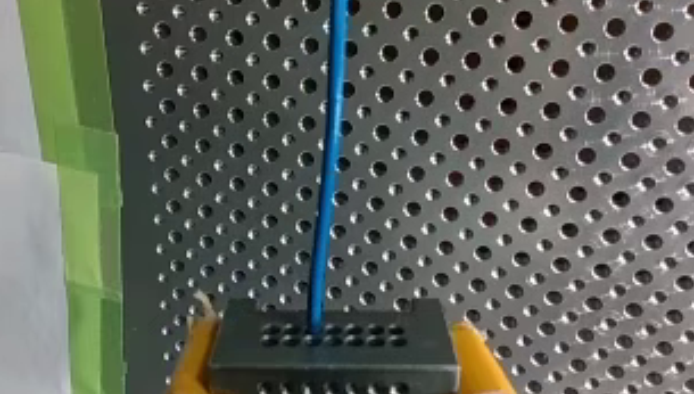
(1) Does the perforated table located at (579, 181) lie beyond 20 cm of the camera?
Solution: yes
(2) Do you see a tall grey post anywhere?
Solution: no
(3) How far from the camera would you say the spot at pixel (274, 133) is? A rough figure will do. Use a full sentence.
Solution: In this image, the depth of the spot at pixel (274, 133) is roughly 37 cm.
